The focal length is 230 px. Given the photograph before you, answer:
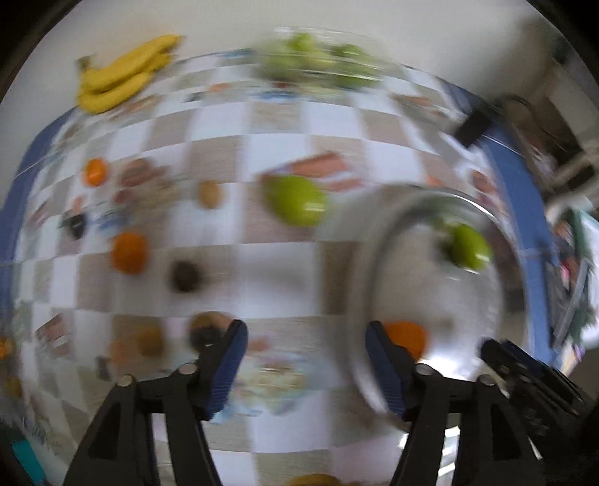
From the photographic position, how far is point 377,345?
9.3cm

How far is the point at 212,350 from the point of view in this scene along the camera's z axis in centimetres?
8.4

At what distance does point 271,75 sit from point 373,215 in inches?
9.58

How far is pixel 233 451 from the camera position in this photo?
0.475 ft

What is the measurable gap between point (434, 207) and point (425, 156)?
0.301 feet

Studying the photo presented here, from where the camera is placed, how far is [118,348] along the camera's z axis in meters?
0.154

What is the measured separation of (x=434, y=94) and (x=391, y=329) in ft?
1.362

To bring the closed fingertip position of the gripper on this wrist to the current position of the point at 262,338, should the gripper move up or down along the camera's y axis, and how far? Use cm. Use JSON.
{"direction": "down", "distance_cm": 2.5}

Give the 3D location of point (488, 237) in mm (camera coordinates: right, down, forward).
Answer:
(213, -30, 201)

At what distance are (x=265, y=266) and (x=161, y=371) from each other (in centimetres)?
13.3

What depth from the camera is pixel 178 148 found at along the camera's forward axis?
205 mm

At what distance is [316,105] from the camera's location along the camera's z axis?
0.770 ft

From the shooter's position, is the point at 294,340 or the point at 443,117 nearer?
the point at 294,340

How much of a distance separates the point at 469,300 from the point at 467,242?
6.5 cm

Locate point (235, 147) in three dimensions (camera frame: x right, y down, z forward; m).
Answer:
(-0.071, -0.120, 0.210)

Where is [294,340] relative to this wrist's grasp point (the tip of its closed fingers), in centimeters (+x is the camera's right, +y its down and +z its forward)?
(-0.7, 2.6, 4.5)

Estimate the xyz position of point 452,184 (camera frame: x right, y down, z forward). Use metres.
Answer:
(0.186, -0.099, 0.231)

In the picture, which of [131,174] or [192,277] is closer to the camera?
[192,277]

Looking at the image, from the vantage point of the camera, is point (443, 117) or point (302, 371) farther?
point (443, 117)

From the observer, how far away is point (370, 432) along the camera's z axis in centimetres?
16.0

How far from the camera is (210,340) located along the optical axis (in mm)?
151

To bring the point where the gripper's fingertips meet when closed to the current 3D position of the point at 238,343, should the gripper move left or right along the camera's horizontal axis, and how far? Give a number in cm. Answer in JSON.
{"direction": "left", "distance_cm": 2.9}

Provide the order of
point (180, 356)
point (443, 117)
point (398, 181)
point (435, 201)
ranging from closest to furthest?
point (180, 356)
point (435, 201)
point (398, 181)
point (443, 117)

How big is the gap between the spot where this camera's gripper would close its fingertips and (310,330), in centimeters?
5.2

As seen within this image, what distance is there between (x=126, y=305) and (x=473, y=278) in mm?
356

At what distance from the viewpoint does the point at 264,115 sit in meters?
0.223

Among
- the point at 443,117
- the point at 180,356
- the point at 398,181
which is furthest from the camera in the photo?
the point at 443,117
